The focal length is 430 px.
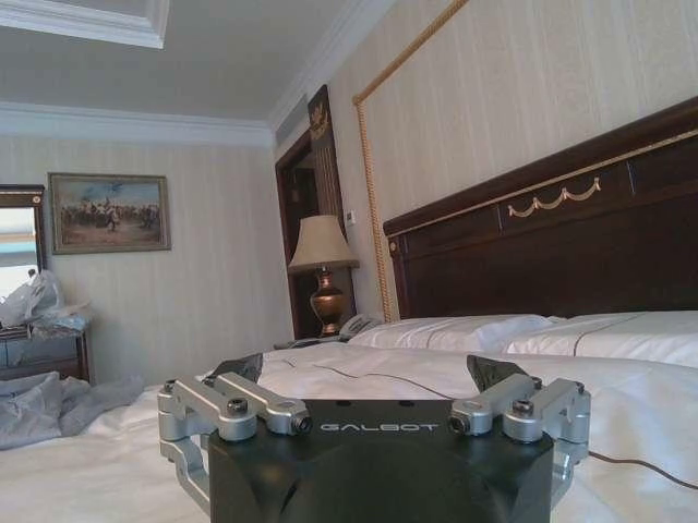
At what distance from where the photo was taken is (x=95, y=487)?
56.0 cm

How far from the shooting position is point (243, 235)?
3.73m

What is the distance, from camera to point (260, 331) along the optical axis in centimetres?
367.2

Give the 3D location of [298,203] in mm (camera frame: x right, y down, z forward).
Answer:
(-414, -541, 3847)

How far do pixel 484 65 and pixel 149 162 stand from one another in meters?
2.78

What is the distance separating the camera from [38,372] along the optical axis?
254.2 cm

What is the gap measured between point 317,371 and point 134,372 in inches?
110.18

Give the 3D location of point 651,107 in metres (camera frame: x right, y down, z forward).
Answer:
(0.842, -0.428, 1.163)

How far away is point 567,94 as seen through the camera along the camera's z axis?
1378 mm

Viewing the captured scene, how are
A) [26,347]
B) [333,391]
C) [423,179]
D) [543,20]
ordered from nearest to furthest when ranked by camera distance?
[333,391] < [543,20] < [423,179] < [26,347]

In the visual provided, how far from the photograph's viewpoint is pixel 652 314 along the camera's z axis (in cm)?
102.8

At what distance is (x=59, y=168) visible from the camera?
3.16 m

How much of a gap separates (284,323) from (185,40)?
2.27 m

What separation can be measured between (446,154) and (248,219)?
2.27 meters

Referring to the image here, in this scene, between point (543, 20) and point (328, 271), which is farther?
point (328, 271)

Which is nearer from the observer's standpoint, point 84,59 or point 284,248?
point 84,59

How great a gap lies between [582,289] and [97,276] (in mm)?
3182

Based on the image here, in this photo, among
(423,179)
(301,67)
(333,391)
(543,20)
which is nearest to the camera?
(333,391)

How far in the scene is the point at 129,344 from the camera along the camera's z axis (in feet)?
10.51

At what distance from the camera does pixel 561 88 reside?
55.00 inches

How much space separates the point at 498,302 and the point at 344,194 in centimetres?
144.5

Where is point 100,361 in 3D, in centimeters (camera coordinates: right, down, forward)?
(-178.2, 71.9, 310.4)

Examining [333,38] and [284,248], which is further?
[284,248]
